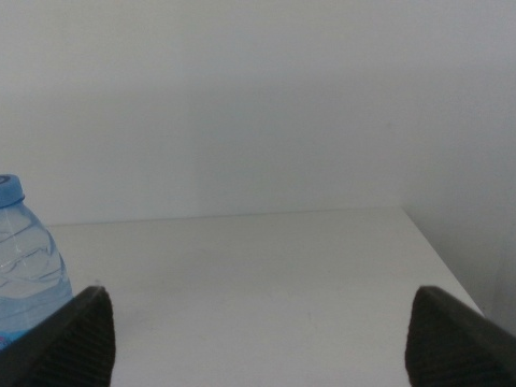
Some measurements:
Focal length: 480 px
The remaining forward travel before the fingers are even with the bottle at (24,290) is 196 mm.
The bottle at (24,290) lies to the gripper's left.
